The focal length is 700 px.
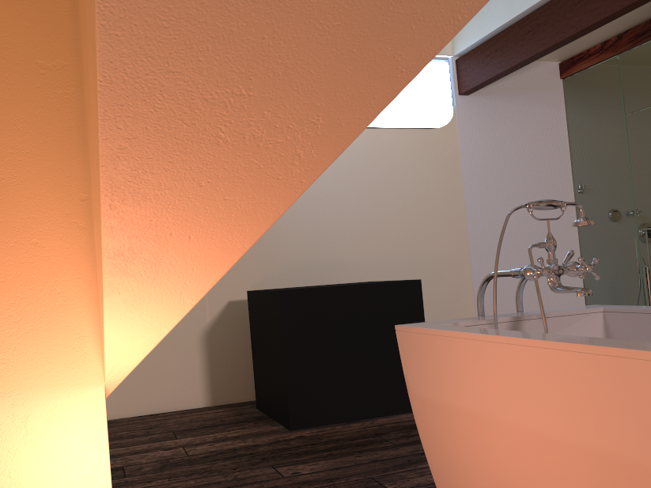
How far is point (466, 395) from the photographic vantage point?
1.85 metres

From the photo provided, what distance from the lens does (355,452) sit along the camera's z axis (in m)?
3.25

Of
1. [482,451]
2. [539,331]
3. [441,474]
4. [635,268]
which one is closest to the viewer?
[482,451]

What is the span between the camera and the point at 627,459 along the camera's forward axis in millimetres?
1301

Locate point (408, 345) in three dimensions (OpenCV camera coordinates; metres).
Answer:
(0.26, 0.31, 2.16)

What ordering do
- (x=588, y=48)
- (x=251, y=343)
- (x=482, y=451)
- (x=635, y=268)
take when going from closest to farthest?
(x=482, y=451)
(x=251, y=343)
(x=635, y=268)
(x=588, y=48)

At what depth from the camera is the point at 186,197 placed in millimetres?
1163

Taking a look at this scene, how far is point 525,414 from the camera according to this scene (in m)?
1.60

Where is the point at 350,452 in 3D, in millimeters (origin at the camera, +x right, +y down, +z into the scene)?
(115, 976, 3261)

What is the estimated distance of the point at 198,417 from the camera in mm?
4440

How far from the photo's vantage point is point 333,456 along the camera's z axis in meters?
3.22

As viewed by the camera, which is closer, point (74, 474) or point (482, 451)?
point (74, 474)

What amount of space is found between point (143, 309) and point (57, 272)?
0.38m

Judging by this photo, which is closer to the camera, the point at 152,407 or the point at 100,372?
the point at 100,372

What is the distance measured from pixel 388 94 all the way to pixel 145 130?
36 cm

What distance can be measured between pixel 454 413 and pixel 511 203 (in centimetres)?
400

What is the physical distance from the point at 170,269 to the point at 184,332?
3.52 m

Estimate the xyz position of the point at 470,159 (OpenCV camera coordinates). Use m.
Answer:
(1.16, -0.68, 5.58)

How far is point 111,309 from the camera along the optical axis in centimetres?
143

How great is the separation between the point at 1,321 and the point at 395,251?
12.7 feet

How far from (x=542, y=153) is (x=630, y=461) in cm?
483

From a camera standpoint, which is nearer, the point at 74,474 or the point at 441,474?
the point at 74,474

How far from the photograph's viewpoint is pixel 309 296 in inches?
153
